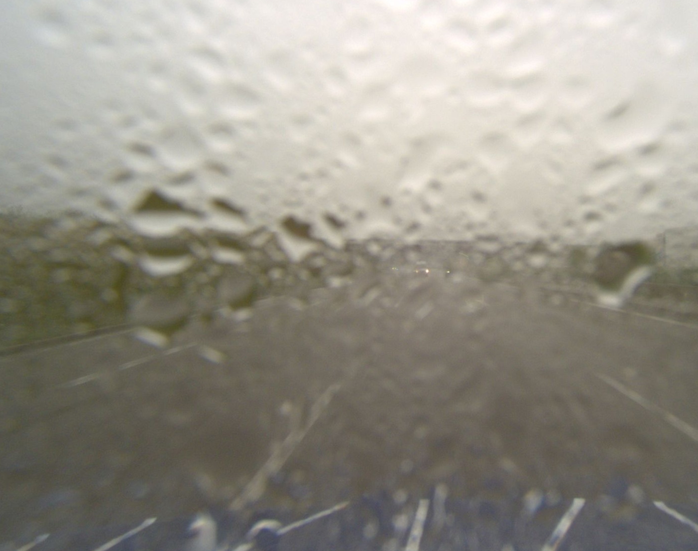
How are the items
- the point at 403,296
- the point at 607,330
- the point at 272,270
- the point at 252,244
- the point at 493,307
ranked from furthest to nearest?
the point at 252,244, the point at 272,270, the point at 403,296, the point at 493,307, the point at 607,330

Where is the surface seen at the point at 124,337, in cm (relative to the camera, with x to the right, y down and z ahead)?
(-589, 167, 1370)

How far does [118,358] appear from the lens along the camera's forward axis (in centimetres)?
1014

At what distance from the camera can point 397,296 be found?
2509 centimetres

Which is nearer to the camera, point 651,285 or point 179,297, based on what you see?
point 651,285

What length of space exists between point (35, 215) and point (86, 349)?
29.1 meters

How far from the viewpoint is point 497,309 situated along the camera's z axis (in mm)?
16027

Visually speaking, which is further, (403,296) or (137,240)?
(137,240)

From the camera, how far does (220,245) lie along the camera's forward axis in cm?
4302

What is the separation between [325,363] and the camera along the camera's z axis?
8270mm

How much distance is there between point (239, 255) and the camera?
43752 millimetres

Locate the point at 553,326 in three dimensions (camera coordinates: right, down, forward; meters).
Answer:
(5.41, 1.34, 11.25)

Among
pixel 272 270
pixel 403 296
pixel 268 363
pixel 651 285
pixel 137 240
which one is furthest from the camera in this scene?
pixel 272 270

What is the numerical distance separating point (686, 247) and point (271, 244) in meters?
45.9

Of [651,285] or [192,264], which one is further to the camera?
[192,264]

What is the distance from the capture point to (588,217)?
9.61 ft

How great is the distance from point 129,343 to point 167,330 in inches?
93.1

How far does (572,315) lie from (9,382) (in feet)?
43.2

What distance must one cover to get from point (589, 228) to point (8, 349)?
12692 millimetres

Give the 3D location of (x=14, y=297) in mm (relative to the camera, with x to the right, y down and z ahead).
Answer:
(-10777, 723, 17372)

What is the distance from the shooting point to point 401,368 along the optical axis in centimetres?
752

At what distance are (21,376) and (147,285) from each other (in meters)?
16.4

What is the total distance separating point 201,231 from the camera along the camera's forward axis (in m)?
46.3
